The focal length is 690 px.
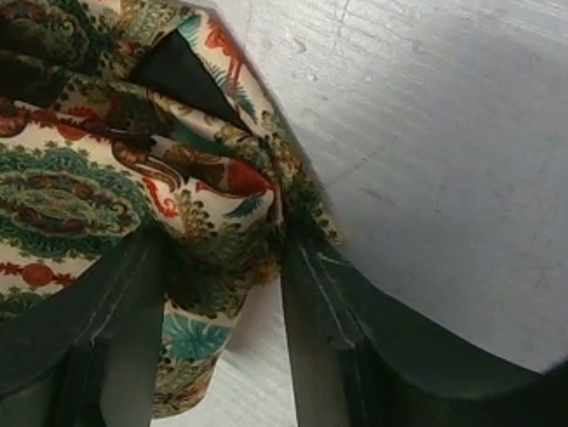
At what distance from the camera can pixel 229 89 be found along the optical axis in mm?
139

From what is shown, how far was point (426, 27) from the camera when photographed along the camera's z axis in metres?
0.12

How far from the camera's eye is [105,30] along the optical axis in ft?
0.47

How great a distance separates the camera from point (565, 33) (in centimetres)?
10.6

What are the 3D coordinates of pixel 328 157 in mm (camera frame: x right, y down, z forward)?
(9, -11, 140)

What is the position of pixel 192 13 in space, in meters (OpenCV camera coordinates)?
(-0.019, -0.041, 0.137)

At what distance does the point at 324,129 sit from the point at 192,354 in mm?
58

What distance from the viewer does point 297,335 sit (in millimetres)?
136

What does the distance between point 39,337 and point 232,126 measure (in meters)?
0.07

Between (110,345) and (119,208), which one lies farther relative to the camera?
(119,208)

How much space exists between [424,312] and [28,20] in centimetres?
10.6

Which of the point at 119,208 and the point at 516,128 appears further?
the point at 119,208

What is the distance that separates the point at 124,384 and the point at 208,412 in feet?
0.36

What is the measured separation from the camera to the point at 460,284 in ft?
0.45

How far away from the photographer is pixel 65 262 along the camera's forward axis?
0.486 feet

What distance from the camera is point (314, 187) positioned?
145mm

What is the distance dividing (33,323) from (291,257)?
0.198ft

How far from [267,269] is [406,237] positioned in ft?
0.10

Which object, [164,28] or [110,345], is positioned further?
[164,28]

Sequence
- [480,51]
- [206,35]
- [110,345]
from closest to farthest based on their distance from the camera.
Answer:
[110,345]
[480,51]
[206,35]

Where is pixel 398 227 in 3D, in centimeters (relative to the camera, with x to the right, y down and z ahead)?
(2.2, 0.2, 13.9)

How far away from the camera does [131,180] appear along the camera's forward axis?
133 millimetres

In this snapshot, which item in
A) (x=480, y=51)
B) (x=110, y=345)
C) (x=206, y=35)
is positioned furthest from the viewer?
(x=206, y=35)
